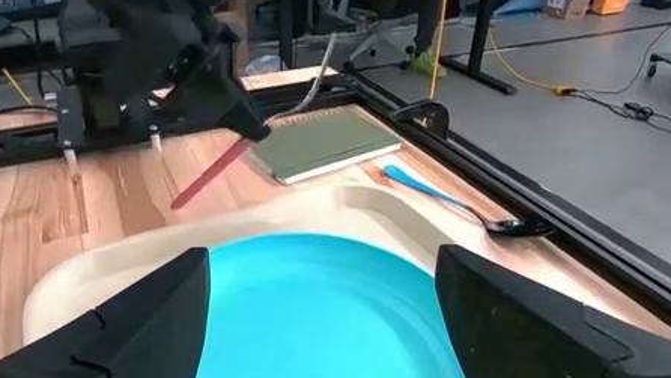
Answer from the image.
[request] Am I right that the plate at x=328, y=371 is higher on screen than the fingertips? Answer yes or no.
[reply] No.
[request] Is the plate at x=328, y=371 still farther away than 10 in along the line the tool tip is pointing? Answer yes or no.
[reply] No
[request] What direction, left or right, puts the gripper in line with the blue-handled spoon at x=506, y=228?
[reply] Right, no doubt.
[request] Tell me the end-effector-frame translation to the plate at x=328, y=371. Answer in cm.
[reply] In the end effector's own frame, reaching the plate at x=328, y=371 takes a move of 2.0 cm to the right, 19.1 cm down and 18.3 cm forward.
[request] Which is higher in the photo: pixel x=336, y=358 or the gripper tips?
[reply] In the photo, the gripper tips appear higher than pixel x=336, y=358.
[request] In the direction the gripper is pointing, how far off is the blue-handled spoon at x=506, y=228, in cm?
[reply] Estimated 34.6 cm.
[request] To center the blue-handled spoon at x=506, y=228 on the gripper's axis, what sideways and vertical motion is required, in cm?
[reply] It's 20.9 cm to the right and 15.7 cm down in the gripper's frame.
